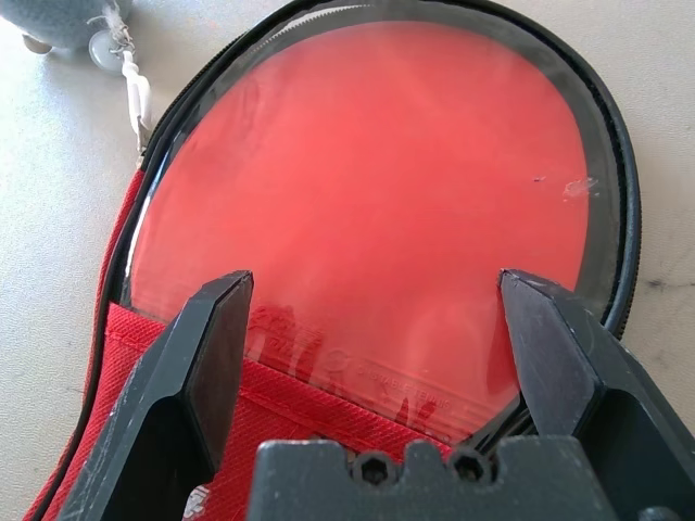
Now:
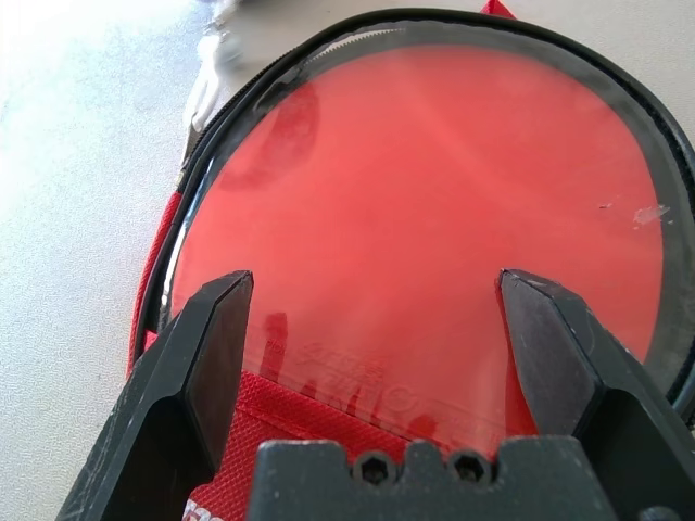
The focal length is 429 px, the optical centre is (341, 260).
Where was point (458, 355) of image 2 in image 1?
[393, 318]
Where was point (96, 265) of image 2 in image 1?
[67, 240]
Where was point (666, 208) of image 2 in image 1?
[594, 181]
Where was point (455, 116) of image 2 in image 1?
[403, 91]
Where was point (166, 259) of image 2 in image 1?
[129, 236]
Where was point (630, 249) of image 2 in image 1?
[560, 216]
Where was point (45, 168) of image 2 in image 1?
[19, 148]
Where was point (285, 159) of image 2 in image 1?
[240, 134]
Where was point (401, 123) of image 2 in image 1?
[351, 98]
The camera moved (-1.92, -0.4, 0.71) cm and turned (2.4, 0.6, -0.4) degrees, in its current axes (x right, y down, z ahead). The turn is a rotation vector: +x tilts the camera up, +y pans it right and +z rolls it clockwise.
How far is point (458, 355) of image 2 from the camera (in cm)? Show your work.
Match in image 1: (393, 318)
Lens distortion: small
Corrected for the turn = (393, 318) rotated by (-2.4, -0.6, 0.4) degrees = (388, 337)
Parallax in x = 388 − 458 = -70 px
Pixels from centre = 388 − 341 = 47 px
Depth = (focal length × move right − pixels from centre × move ahead) ÷ parallax = (429 × (-1.92) − 47 × 0.71) ÷ (-70) = (-823.68 − 33.37) ÷ (-70) = -857.05 ÷ (-70) = 12.2 cm
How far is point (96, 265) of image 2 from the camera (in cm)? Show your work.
Match in image 1: (67, 240)
Lens distortion: small
Corrected for the turn = (67, 240) rotated by (-2.4, -0.6, 0.4) degrees = (61, 256)
Parallax in x = 61 − 96 = -35 px
Pixels from centre = 61 − 341 = -280 px
Depth = (focal length × move right − pixels from centre × move ahead) ÷ parallax = (429 × (-1.92) − (-280) × 0.71) ÷ (-35) = (-823.68 − (-198.8)) ÷ (-35) = -624.88 ÷ (-35) = 17.9 cm
